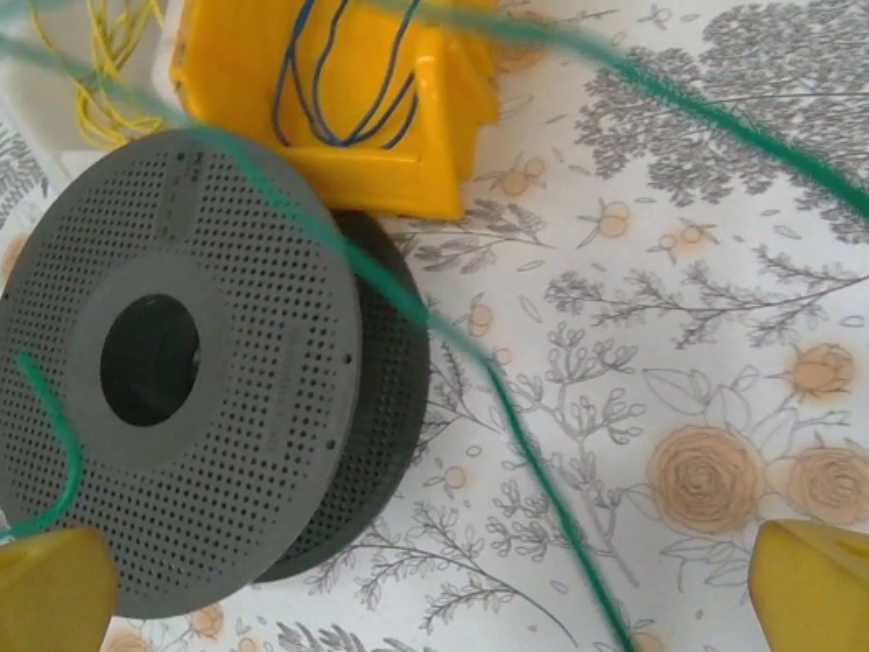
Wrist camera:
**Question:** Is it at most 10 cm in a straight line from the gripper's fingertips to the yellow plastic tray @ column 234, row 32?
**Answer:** no

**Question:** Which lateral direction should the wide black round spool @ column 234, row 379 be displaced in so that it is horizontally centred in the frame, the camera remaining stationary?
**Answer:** right

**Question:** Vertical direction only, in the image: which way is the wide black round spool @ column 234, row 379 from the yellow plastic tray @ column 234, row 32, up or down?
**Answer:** down

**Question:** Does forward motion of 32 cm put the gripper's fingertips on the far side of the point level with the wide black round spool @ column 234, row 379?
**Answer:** yes

